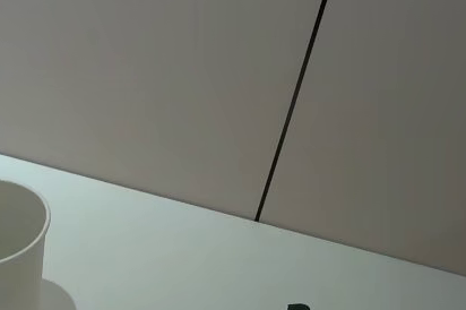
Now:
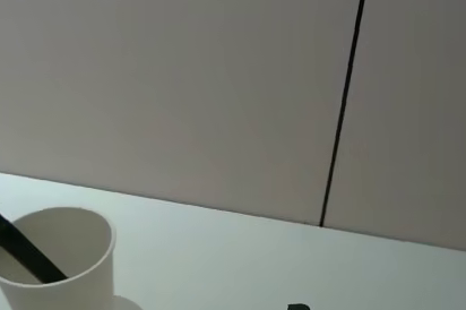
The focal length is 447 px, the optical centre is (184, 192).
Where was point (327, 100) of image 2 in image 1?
[278, 94]
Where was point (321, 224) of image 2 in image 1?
[258, 219]
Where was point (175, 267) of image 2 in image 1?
[108, 253]
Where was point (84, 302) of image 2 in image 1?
[11, 288]
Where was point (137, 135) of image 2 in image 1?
[77, 108]
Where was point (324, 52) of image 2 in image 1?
[281, 46]
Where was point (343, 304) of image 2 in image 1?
[275, 300]
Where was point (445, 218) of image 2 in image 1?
[373, 222]
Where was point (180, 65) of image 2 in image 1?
[131, 39]
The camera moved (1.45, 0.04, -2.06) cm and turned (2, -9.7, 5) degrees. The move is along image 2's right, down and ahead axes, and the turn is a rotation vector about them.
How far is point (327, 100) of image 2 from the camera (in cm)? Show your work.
In image 1: (278, 94)
Lens distortion: small
With the camera's turn undone = (278, 94) rotated by (-2, 9.7, -5) degrees = (351, 94)
Shift in x = 351 - 327 = 24 px
Pixels from centre = 351 - 184 = 167 px
Depth = (focal length × move right - pixels from centre × move ahead) / shift = (447 × 1.45 - 167 × (-2.06)) / 24 = (648.15 - (-344.02)) / 24 = 992.17 / 24 = 41.3 cm
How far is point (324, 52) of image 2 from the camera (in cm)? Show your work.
In image 1: (281, 46)
Lens distortion: small
With the camera's turn undone = (281, 46) rotated by (-2, 9.7, -5) degrees = (349, 45)
Shift in x = 349 - 324 = 25 px
Pixels from centre = 349 - 184 = 165 px
Depth = (focal length × move right - pixels from centre × move ahead) / shift = (447 × 1.45 - 165 × (-2.06)) / 25 = (648.15 - (-339.9)) / 25 = 988.05 / 25 = 39.5 cm
